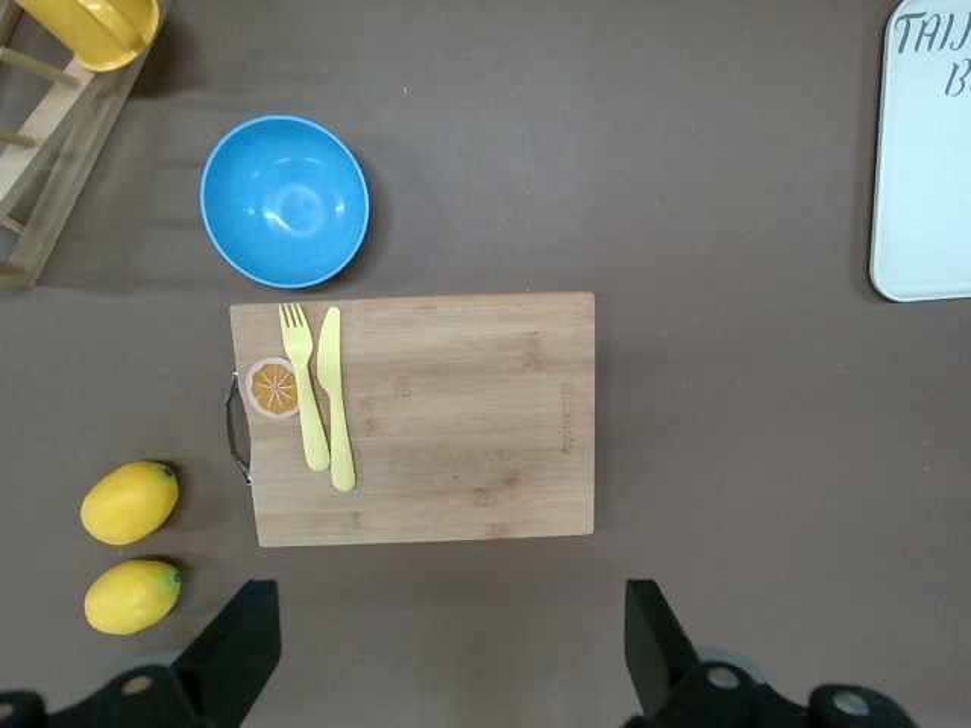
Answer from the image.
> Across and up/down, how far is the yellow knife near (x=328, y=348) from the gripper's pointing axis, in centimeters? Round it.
Left: 14cm / up: 5cm.
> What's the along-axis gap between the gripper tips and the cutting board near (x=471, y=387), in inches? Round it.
Approx. 15in.
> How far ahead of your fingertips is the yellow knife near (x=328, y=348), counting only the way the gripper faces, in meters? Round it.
Approx. 0.38m.
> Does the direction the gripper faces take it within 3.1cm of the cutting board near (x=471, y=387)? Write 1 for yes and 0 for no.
1
